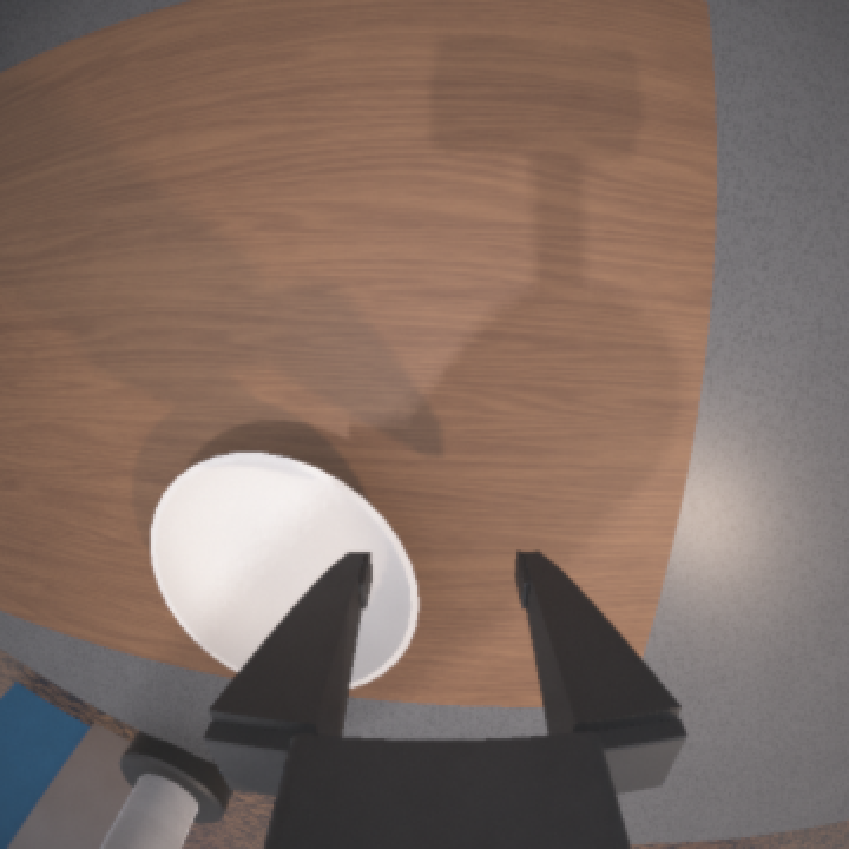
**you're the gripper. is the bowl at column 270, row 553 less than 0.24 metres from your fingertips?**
Yes

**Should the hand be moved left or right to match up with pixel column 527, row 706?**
Right

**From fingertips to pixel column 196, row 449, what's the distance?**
0.128 metres

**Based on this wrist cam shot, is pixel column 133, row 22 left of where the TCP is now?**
Yes

